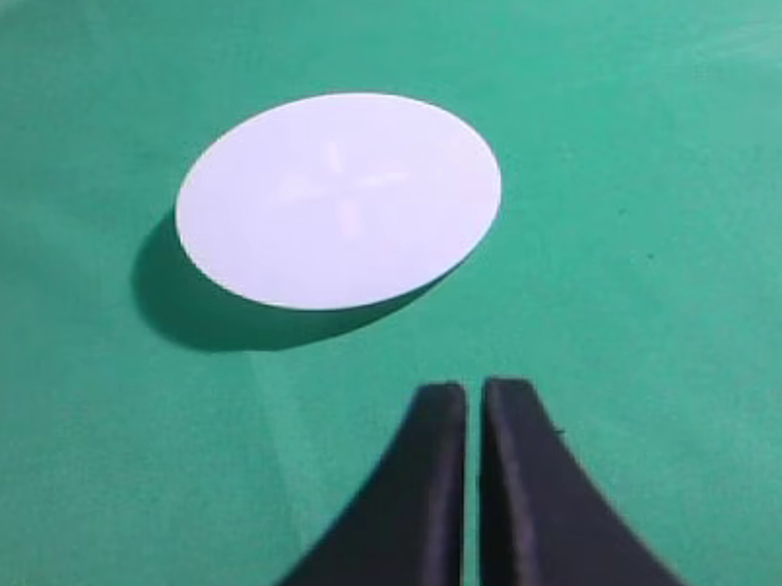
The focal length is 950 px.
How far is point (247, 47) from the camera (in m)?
0.46
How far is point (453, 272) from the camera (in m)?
0.32
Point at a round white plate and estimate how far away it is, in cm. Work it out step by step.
Position in the image: (336, 200)
Opposite edges: (177, 201), (499, 201)
Size in pixels = 499 - 177 = 322 px
True size ~ 11.8 cm
Depth = focal length * true size / size in pixels = 950 * 11.8 / 322 = 34.8 cm
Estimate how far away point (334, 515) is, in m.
0.25
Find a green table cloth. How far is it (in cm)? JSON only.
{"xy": [777, 268], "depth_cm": 29.2}
